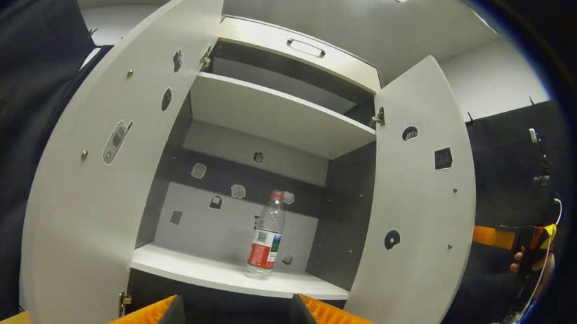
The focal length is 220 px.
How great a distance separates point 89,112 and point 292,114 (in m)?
0.45

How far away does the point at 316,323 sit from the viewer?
0.298 ft

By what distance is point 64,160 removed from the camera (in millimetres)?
101

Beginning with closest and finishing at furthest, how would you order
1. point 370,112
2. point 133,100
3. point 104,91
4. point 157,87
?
point 104,91 < point 133,100 < point 157,87 < point 370,112

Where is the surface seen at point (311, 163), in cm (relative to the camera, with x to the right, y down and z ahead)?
(7.7, 0.5, 73.7)

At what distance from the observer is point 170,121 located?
354 millimetres

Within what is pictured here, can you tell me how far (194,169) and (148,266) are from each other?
36.5 centimetres

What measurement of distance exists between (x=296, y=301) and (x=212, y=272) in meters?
0.37

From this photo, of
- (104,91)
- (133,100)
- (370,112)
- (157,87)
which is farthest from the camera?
(370,112)

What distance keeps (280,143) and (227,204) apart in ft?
0.90

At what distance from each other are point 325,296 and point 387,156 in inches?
14.71

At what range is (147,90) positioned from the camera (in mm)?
218

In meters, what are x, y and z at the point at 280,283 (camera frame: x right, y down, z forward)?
(-0.003, 0.319, 0.443)

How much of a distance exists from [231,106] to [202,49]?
0.18 metres

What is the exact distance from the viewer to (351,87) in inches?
23.16

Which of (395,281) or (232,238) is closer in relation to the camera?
(395,281)

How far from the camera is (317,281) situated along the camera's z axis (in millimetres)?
503

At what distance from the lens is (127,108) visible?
18.4 cm

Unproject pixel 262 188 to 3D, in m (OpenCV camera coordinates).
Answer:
(-0.080, 0.092, 0.670)

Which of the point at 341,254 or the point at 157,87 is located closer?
the point at 157,87

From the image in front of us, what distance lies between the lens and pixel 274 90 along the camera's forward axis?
0.47 m

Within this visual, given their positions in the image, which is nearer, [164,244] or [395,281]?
[395,281]

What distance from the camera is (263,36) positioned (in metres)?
0.51
